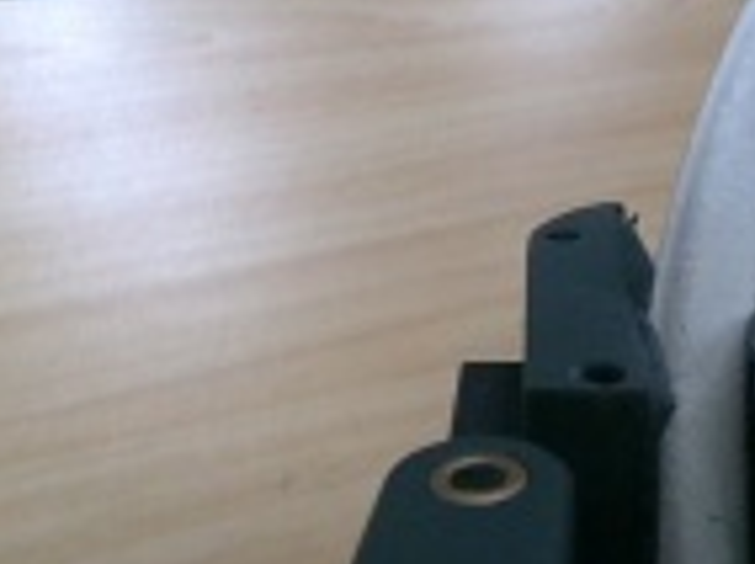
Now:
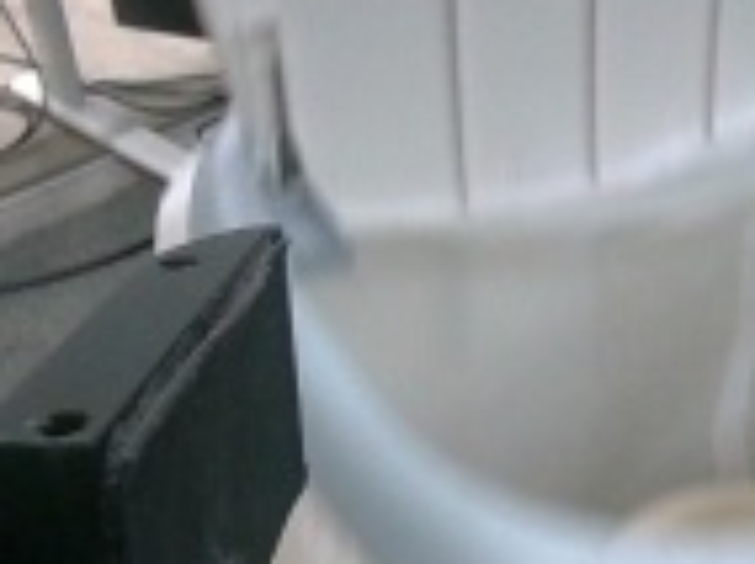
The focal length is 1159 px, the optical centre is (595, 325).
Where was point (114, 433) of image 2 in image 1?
on the gripper
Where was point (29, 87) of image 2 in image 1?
out of view
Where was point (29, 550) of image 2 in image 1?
on the gripper
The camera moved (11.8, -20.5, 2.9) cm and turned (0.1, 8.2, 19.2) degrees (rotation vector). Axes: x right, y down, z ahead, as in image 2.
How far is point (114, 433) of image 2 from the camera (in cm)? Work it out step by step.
In image 1: it moves with the camera, so can't triangulate
Depth by eye ≈ 7.3 cm
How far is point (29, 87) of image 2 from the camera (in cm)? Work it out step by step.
In image 1: out of view, so can't triangulate
Depth by eye ≈ 202.2 cm
